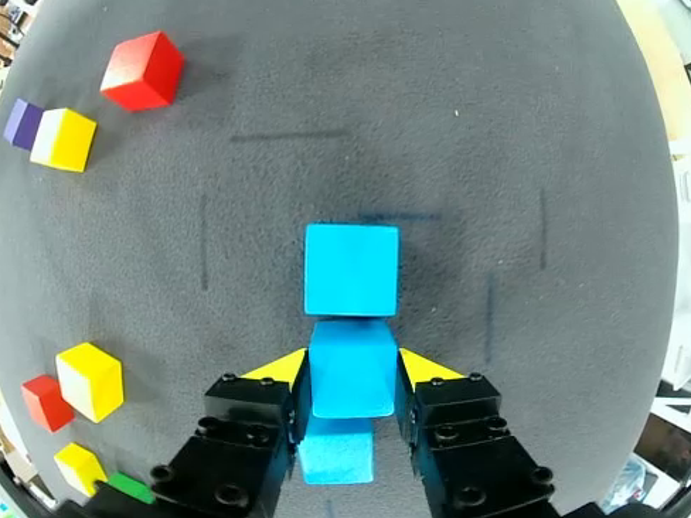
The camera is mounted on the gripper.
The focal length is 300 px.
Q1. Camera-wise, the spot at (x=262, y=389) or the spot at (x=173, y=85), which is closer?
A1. It's the spot at (x=262, y=389).

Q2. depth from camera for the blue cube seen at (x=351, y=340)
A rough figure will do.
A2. I'd say 10 cm.

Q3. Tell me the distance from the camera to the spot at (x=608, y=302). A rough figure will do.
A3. Maybe 13 cm.

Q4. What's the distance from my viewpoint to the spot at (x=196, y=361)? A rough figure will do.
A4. 13 cm or so.

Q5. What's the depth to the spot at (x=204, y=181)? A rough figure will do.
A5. 12 cm or so.

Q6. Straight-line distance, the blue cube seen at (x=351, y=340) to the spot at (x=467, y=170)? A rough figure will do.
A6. 9 cm or so.

